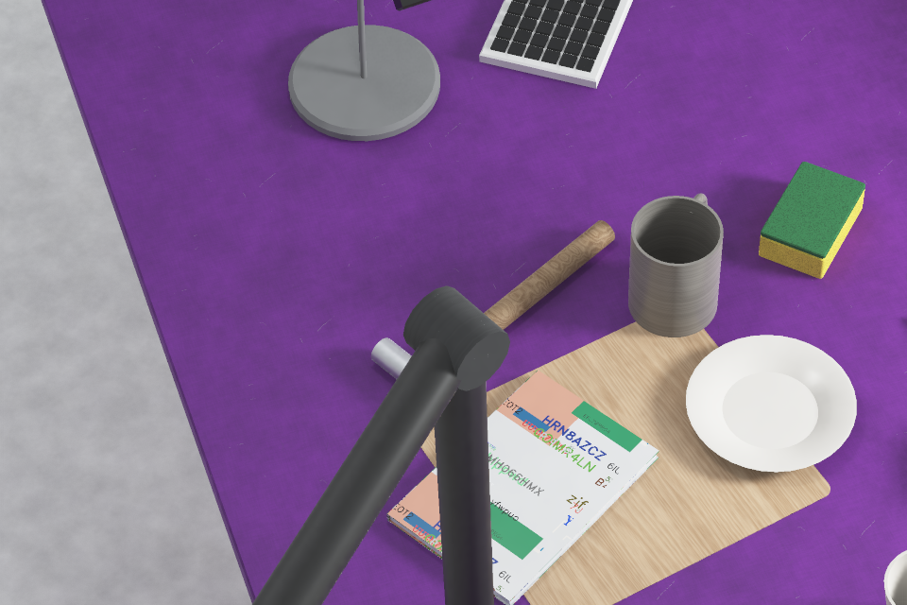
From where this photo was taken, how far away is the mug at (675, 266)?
262 cm
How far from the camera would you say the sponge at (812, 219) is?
275 cm
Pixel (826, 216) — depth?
275 cm
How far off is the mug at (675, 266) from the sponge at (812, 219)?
20 cm
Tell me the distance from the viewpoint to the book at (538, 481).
259 cm
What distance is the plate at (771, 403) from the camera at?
265 cm
